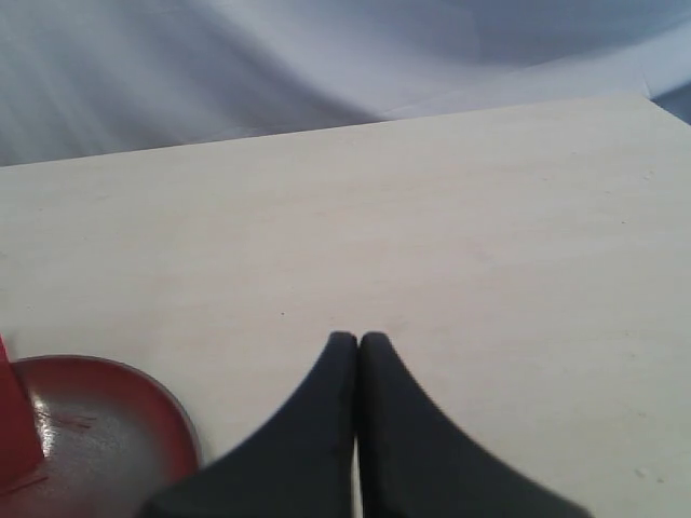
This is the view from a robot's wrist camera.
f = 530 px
- estimated depth of the spot at (504, 292): 37.8 cm.
- closer one (the table seen at (486, 217), the spot at (410, 78)): The table seen at (486, 217).
- the spot at (668, 423) camera depth: 29.4 cm.
- nearer to lens (the spot at (551, 467) / the spot at (225, 67)): The spot at (551, 467).
- real distance the spot at (551, 467) to the table seen at (486, 217): 22.3 cm.
- depth to the spot at (438, 452): 7.1 cm.
- camera depth of the spot at (219, 70): 77.4 cm.
